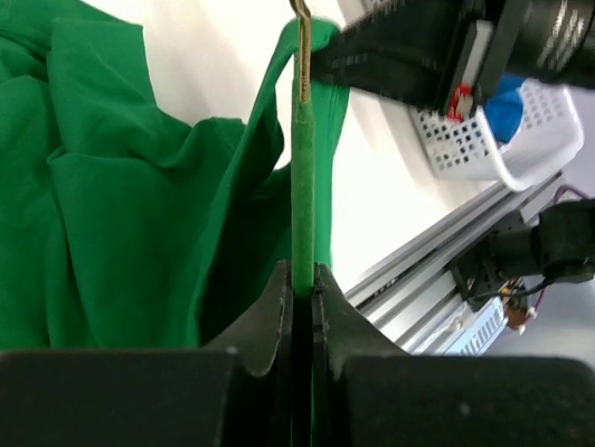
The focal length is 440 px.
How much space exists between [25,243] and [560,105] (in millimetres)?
658

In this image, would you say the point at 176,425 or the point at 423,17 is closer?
the point at 176,425

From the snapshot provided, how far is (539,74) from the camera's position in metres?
0.22

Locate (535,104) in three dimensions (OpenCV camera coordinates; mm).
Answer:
(349, -174, 620)

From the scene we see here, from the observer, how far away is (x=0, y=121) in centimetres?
25.8

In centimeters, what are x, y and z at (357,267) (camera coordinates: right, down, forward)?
(6.0, 4.4, 43.7)

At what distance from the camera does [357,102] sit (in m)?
0.48

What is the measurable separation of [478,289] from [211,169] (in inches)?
14.44

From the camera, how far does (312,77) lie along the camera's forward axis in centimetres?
25.4

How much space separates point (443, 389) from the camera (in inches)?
1.28

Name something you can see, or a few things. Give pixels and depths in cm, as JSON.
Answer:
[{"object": "cloth", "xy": [87, 197], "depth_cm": 27.3}]

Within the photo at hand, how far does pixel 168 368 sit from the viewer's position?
0.112ft

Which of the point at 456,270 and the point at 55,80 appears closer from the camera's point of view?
the point at 55,80

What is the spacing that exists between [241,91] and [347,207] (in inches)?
6.06

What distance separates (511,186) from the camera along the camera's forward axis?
45.1 cm

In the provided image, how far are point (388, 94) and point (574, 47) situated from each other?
94 millimetres

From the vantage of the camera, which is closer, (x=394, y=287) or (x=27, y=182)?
(x=27, y=182)

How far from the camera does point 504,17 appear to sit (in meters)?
0.20
